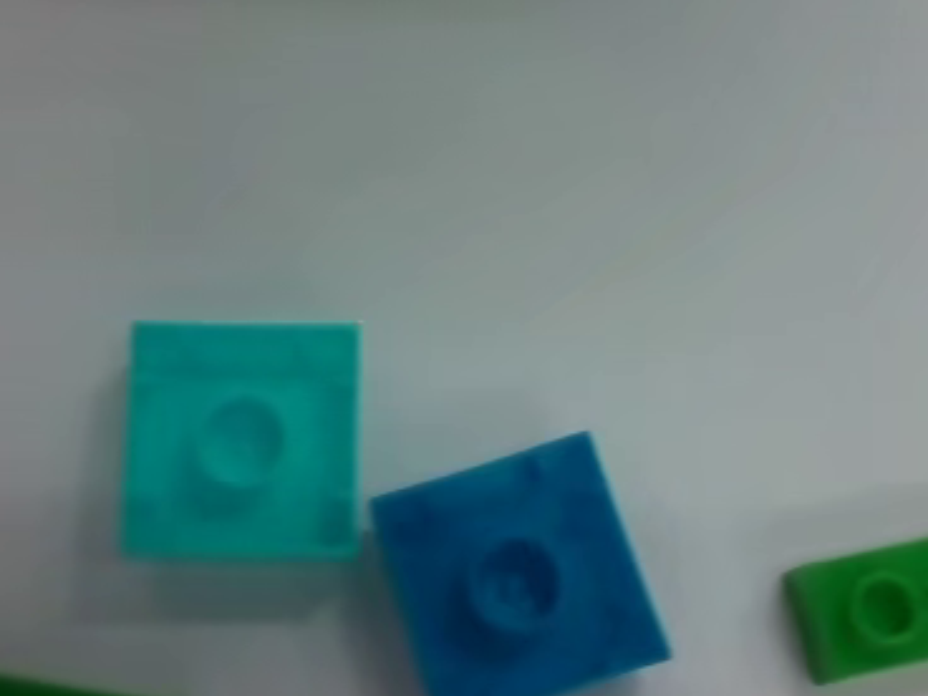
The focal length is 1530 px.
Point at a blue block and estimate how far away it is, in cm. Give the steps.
Pixel: (523, 596)
Edges: (481, 468), (556, 695)
Size in the image = √((556 - 481)² + (695 - 468)²) = 239 px
Physical size ≈ 3.1 cm
Depth = focal length · physical size / size in the image = 1530 · 3.1 / 239 = 19.8 cm
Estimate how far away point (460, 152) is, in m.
0.229
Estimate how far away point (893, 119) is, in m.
0.232
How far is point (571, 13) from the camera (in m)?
0.236
